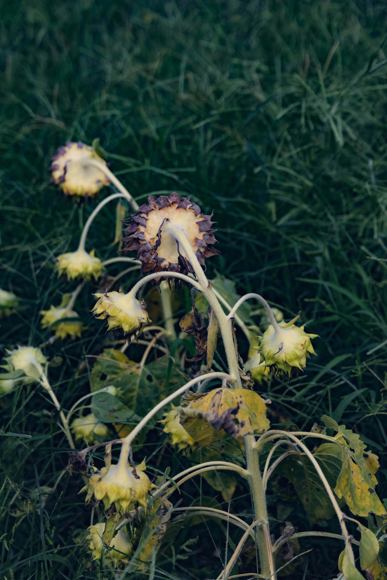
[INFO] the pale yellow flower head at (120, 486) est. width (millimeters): 118
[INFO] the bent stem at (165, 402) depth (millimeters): 1162
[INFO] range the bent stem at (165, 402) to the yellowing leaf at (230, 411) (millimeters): 110
